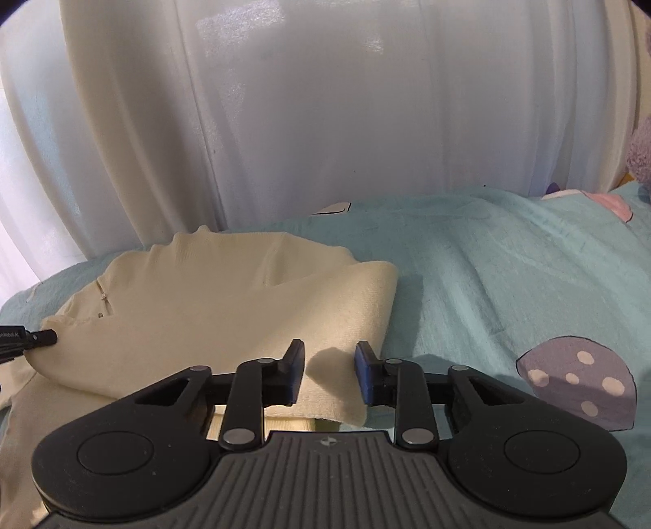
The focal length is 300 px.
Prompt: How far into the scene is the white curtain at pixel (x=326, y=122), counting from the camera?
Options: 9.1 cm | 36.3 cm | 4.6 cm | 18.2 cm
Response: 36.3 cm

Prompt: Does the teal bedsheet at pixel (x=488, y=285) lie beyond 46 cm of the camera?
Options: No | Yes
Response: No

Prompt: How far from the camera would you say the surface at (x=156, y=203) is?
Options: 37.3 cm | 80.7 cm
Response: 37.3 cm

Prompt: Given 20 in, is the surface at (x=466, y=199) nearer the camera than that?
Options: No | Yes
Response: Yes

